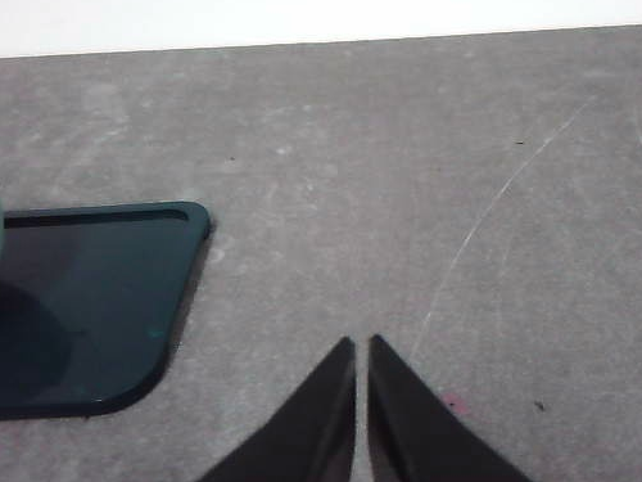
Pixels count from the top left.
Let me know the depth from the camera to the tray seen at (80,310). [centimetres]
31.3 cm.
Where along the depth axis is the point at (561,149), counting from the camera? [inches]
Roughly 16.6 in.
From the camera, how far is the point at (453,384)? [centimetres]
25.7 cm or so.
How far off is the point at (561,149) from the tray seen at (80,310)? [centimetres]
~34.1 cm
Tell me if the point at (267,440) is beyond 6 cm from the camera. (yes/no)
yes
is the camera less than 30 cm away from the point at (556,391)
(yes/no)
yes
